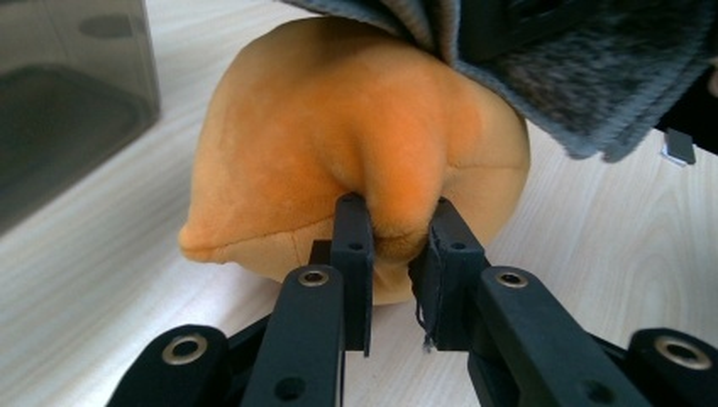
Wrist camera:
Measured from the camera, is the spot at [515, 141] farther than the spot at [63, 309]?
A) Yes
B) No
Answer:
B
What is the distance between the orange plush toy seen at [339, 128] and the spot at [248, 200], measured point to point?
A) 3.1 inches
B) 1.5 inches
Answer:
B
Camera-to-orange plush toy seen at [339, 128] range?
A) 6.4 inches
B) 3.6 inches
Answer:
B
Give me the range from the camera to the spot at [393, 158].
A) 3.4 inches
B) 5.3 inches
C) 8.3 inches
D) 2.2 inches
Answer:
A
